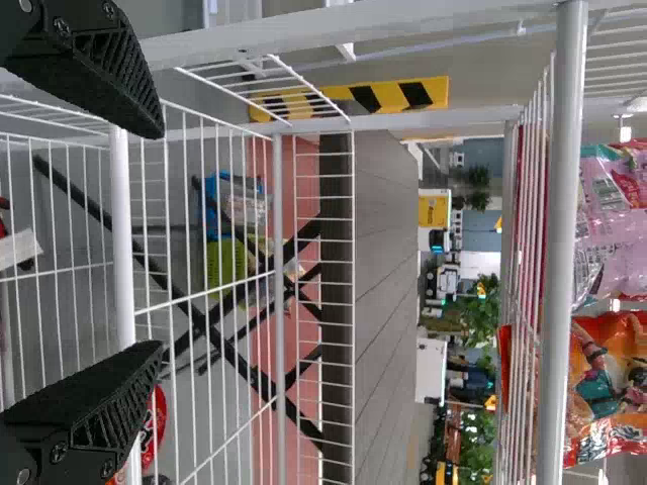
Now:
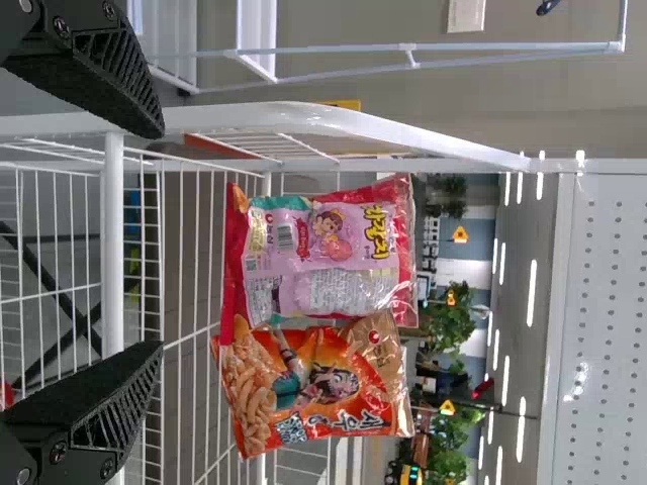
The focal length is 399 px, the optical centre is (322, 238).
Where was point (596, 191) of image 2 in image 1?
out of view
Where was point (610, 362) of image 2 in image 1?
out of view
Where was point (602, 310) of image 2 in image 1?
out of view
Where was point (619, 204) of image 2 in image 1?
out of view
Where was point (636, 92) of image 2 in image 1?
out of view
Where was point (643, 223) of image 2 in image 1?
out of view
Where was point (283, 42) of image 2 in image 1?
hidden
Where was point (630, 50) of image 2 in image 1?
out of view
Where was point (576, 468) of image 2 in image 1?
out of view
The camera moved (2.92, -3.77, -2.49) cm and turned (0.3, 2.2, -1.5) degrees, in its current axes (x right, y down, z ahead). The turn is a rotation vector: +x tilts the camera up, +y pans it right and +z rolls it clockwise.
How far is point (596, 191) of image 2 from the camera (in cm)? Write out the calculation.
Same point in image 1: out of view, so can't triangulate
Depth ≈ 40.6 cm
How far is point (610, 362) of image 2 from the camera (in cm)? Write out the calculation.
Same point in image 1: out of view, so can't triangulate
Depth ≈ 41.2 cm
